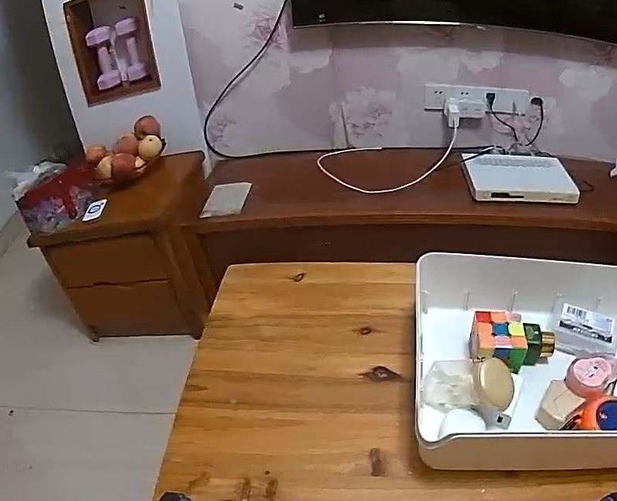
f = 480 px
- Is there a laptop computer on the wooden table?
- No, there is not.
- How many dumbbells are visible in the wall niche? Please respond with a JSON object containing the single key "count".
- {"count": 2}
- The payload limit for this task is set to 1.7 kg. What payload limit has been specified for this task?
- 1.7 kg
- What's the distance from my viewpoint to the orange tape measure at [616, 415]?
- 0.4 metres
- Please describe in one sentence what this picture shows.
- The picture shows a room with a wooden table bearing a white bin of assorted small items, in front of a brown cabinet set against a floral-patterned wall.
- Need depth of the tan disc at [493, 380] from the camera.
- 0.4 metres
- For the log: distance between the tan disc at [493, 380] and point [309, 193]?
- 1.0 metres
